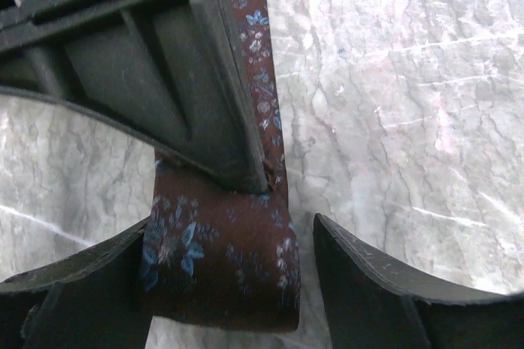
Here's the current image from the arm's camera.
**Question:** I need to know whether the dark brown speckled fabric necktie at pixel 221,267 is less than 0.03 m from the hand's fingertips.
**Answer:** no

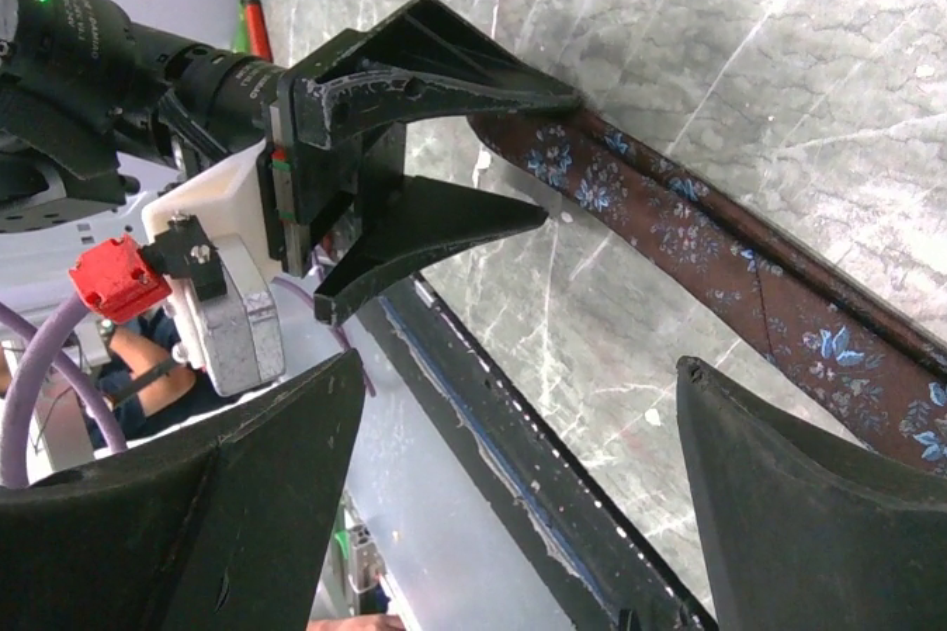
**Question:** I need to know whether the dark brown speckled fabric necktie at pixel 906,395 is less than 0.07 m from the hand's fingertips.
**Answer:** no

